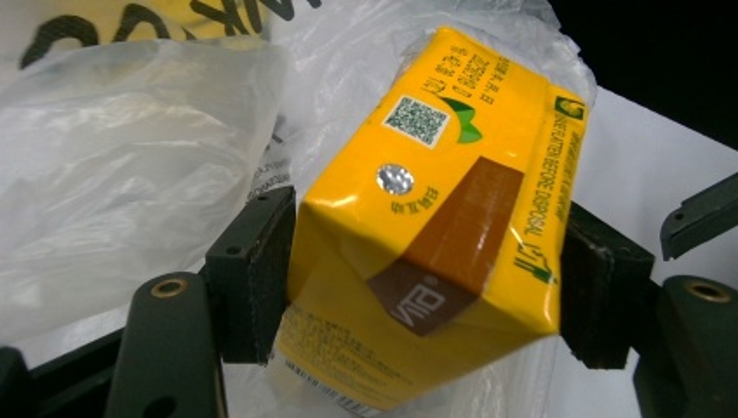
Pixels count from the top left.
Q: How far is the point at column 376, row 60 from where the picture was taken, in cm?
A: Approx. 19.6 centimetres
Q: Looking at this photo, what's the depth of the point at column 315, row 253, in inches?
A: Approx. 2.4 inches
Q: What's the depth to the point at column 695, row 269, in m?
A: Approx. 0.216 metres
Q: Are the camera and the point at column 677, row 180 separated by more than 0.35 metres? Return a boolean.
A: False
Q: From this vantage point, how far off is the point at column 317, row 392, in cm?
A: Approx. 12.2 centimetres
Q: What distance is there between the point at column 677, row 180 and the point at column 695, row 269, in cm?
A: Approx. 7.3 centimetres
